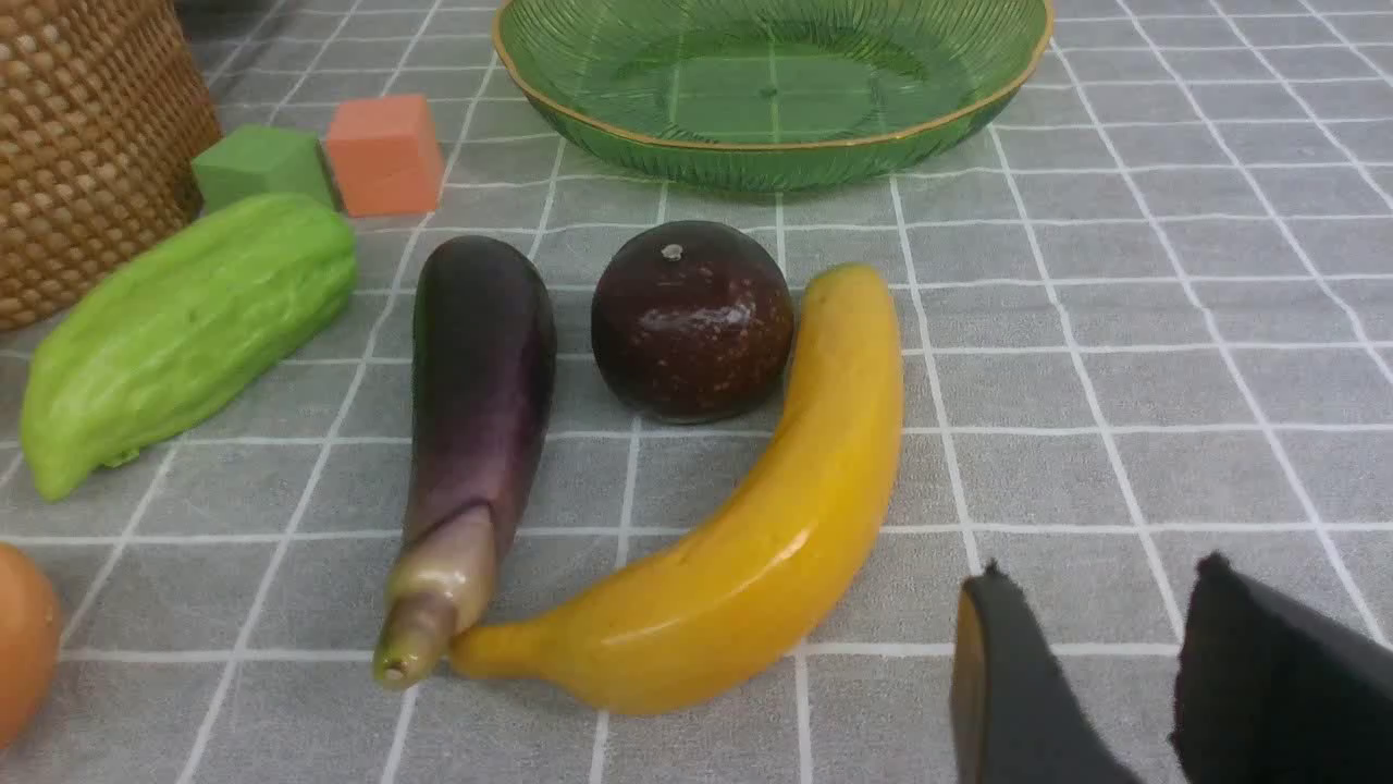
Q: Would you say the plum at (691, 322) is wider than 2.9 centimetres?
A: Yep
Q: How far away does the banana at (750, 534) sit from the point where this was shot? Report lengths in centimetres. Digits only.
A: 23.7
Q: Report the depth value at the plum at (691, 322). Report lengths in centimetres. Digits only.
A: 29.7
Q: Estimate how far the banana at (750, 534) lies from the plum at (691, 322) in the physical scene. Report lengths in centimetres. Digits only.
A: 8.4
